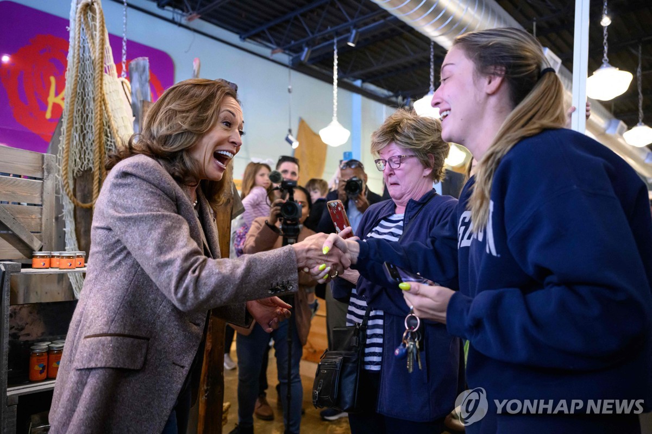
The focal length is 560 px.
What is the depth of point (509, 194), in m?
1.000
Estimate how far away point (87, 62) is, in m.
2.079
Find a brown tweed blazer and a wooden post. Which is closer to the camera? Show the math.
Brown tweed blazer: at (149, 302), depth: about 124.0 cm
Wooden post: at (214, 345), depth: about 209.4 cm
Compare the depths: 124.0 < 209.4
Closer to the camera: brown tweed blazer
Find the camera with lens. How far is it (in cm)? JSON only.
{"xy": [289, 213], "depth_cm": 212.1}
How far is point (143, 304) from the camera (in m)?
1.235
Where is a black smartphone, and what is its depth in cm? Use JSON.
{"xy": [403, 275], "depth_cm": 111.8}
